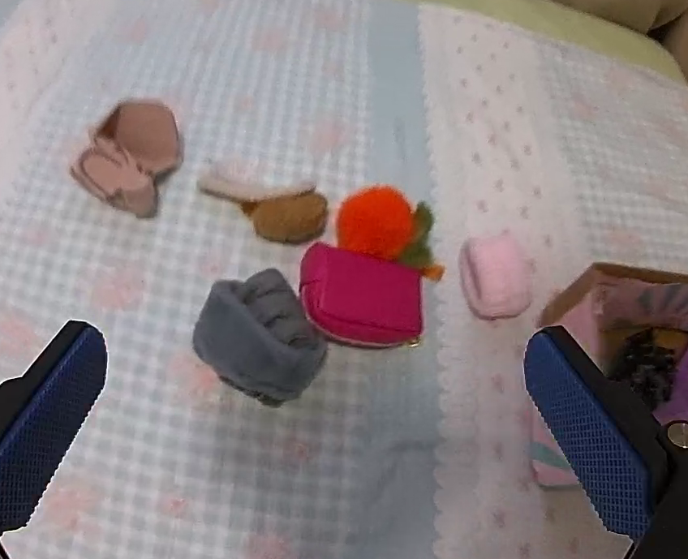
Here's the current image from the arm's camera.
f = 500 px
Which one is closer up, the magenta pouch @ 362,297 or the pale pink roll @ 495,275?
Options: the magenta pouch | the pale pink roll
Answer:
the magenta pouch
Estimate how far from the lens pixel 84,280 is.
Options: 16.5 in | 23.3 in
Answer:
16.5 in
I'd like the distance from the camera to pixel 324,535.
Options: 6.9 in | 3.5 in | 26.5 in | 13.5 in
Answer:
13.5 in
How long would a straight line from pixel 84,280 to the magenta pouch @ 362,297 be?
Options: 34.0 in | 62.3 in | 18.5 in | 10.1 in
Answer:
10.1 in
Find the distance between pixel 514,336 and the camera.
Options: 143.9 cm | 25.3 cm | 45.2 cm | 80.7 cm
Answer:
45.2 cm
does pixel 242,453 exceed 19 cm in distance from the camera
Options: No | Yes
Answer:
Yes
